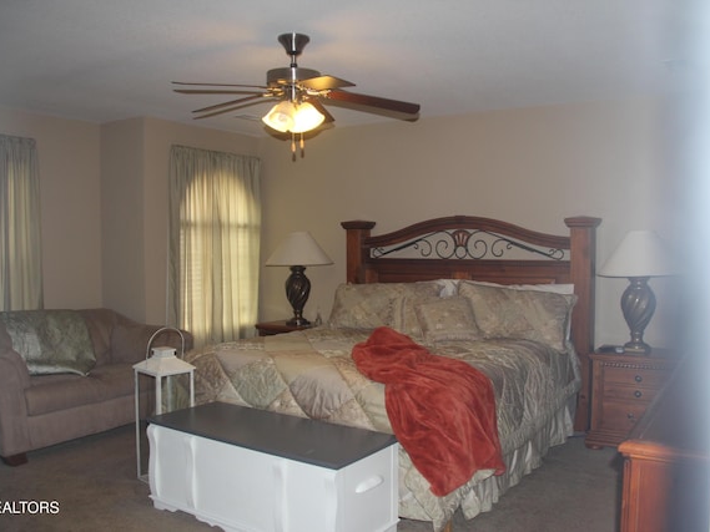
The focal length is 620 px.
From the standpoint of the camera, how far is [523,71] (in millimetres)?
3995

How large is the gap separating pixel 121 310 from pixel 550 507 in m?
4.01

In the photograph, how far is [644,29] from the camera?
10.4 ft

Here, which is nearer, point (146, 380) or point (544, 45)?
point (544, 45)

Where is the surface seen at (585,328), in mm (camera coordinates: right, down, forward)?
(1678, 454, 4557)

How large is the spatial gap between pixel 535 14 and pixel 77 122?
13.8ft

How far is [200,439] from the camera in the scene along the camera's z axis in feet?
10.0

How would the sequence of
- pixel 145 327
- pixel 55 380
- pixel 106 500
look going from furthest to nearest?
1. pixel 145 327
2. pixel 55 380
3. pixel 106 500

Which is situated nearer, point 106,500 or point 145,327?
point 106,500

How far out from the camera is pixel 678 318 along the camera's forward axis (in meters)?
4.43

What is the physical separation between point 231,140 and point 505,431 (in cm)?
412

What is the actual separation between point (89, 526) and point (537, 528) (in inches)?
87.7

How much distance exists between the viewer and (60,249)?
5.44 m

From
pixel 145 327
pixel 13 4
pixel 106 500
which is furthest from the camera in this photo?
pixel 145 327

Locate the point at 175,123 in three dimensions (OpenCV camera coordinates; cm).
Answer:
(-164, -130, 566)

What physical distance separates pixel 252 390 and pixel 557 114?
3.15 m

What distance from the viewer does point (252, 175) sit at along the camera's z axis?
20.9 feet

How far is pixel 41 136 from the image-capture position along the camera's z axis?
5.25 metres

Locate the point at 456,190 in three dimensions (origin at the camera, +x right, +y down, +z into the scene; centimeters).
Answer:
(86, -65, 533)

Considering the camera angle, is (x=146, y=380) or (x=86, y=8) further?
(x=146, y=380)

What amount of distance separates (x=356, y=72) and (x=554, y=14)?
56.2 inches

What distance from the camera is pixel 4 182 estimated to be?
195 inches

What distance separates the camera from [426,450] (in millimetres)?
2904
